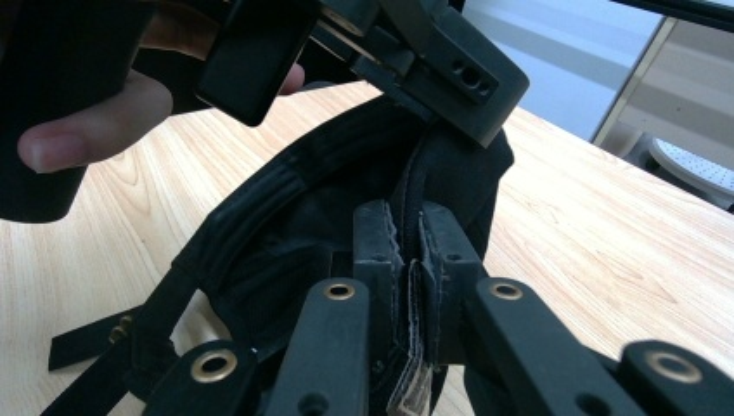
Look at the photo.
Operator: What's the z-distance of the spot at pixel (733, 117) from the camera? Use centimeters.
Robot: 104.5 centimeters.
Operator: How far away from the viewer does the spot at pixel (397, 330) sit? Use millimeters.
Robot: Estimated at 83 millimeters.
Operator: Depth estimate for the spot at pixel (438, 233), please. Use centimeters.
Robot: It's about 9.0 centimeters away.
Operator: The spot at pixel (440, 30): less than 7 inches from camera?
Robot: yes
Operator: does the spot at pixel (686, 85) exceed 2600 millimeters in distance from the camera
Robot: no
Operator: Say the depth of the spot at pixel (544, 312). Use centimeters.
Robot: 6.4 centimeters or so.
